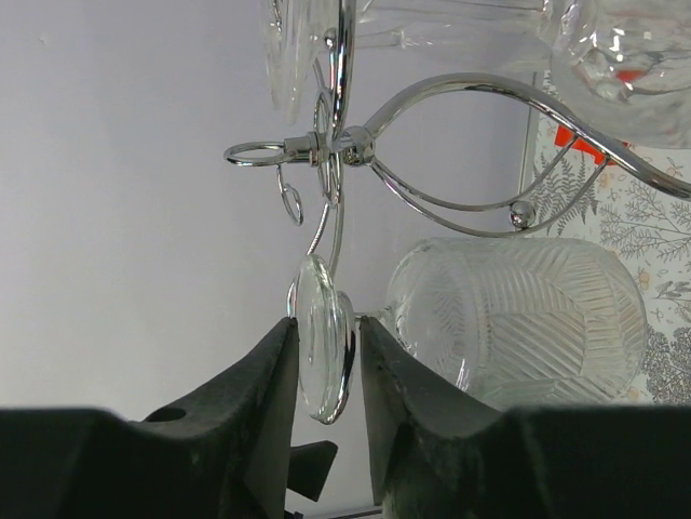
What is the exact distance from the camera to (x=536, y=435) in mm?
32

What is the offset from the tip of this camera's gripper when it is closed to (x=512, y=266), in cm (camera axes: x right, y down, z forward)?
(6.2, -1.8, 1.2)

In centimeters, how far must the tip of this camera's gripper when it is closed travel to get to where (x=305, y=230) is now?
52.7

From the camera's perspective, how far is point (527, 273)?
0.16m

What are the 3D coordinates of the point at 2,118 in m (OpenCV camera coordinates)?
(-0.410, -0.168, 0.542)

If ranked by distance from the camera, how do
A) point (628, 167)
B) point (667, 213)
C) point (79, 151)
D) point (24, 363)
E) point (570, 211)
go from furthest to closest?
1. point (24, 363)
2. point (79, 151)
3. point (570, 211)
4. point (667, 213)
5. point (628, 167)

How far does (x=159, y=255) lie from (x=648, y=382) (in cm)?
58.9

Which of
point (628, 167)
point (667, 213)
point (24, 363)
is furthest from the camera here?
point (24, 363)

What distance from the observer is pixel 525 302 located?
0.502 feet

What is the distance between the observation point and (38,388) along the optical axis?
663 mm

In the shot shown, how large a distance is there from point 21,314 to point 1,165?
20.2 cm

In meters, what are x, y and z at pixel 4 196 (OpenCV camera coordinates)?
(-0.428, -0.079, 0.570)

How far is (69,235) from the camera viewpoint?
23.71 inches

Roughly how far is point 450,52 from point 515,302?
56.4 centimetres

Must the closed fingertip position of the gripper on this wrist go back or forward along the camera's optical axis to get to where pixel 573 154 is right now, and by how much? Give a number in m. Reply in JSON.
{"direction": "forward", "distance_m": 0.375}

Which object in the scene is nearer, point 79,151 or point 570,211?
point 570,211

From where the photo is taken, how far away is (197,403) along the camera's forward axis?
0.08 metres

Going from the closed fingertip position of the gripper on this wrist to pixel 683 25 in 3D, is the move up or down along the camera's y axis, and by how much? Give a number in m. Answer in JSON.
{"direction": "up", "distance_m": 0.084}

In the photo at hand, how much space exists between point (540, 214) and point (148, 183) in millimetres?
504

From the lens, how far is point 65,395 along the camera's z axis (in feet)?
2.21

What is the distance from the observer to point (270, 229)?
0.66 m

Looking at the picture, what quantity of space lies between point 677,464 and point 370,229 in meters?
0.66

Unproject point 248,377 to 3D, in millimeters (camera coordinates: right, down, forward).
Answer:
(-19, 23, 90)

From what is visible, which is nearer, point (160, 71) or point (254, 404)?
point (254, 404)

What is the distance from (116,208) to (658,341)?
2.065 feet

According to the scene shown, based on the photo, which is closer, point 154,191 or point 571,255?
point 571,255

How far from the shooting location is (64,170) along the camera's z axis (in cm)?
57.5
